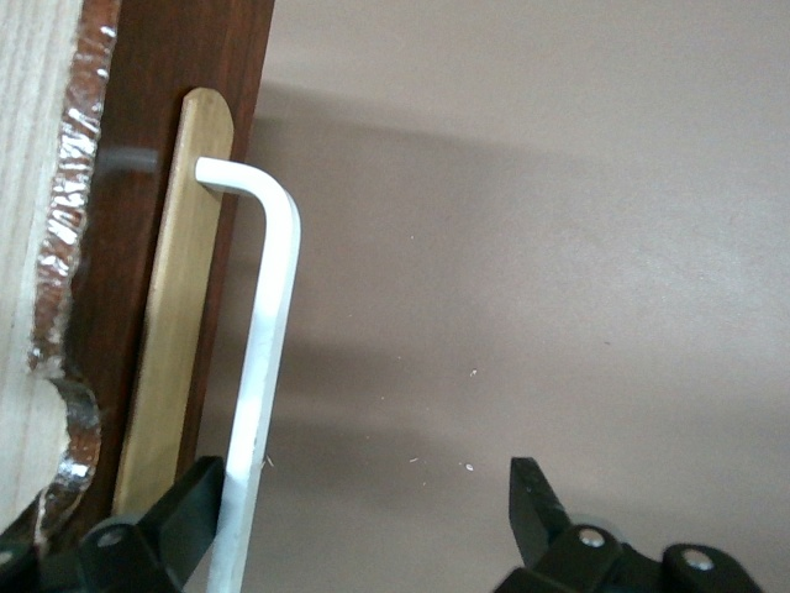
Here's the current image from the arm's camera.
How far is the handle seen at [235, 178] from where the fingertips are (cm)? about 10.8 cm
